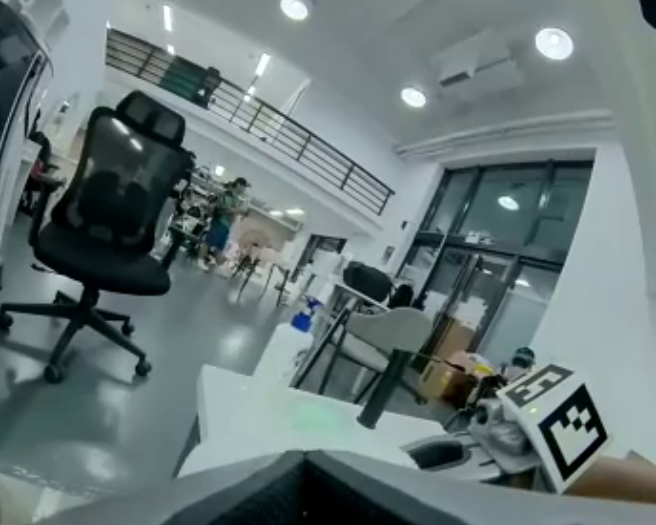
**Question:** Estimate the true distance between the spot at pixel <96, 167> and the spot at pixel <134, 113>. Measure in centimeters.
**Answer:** 31.5 cm

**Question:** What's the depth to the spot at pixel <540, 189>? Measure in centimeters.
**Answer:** 472.2 cm

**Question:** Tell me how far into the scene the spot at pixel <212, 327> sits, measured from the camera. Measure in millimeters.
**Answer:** 2062 mm

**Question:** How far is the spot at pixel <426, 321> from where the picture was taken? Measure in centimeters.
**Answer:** 150.9 cm

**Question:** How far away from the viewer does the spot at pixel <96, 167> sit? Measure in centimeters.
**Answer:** 102.6 cm

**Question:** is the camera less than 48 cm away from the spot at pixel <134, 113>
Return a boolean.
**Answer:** false

